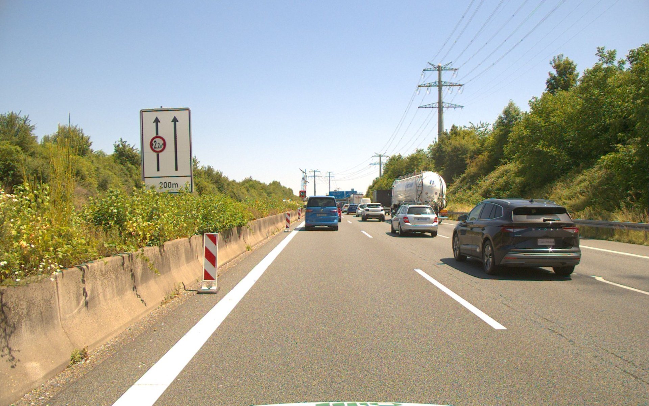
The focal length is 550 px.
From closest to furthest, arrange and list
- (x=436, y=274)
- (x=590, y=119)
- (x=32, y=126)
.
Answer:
(x=436, y=274), (x=590, y=119), (x=32, y=126)

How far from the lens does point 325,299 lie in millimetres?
8713

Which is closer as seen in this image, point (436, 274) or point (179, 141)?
point (436, 274)

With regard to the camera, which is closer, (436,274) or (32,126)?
(436,274)

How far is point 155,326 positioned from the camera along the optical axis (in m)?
6.83

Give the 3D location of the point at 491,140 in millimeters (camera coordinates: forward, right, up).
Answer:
(75002, 22247, 7763)

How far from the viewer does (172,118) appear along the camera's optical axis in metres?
13.4

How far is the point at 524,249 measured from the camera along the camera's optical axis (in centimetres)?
1071

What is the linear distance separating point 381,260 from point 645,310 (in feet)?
24.1

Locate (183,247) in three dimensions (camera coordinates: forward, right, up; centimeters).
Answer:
(1000, -268, -83)

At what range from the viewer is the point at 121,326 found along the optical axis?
247 inches

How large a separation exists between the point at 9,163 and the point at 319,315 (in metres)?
49.3

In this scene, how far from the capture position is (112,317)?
629cm

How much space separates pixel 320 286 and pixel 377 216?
3593cm

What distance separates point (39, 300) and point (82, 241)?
1703 mm

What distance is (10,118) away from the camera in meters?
53.6

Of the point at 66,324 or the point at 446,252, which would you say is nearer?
the point at 66,324

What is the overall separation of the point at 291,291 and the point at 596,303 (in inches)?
193

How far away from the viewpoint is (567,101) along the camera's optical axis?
1789 inches

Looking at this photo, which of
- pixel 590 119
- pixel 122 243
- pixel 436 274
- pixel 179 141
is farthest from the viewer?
pixel 590 119

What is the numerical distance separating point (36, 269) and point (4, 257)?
75 centimetres

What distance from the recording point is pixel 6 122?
53.8 m

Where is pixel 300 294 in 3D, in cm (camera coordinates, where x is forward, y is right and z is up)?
(916, -49, -152)
